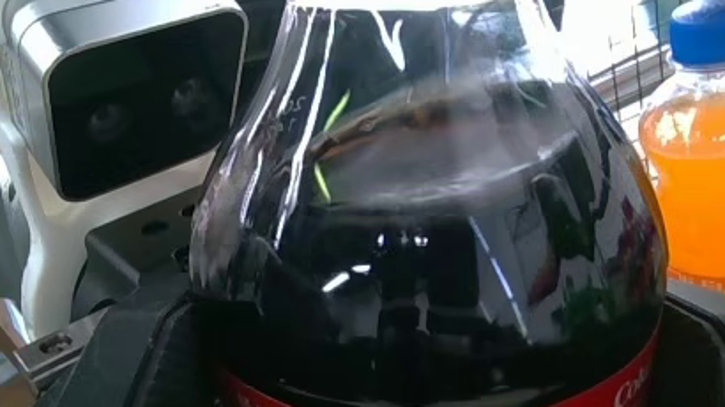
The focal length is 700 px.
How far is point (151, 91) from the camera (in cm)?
12.7
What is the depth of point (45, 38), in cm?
11.2
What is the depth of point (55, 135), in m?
0.120
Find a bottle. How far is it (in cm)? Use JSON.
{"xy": [361, 266], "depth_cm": 7.0}
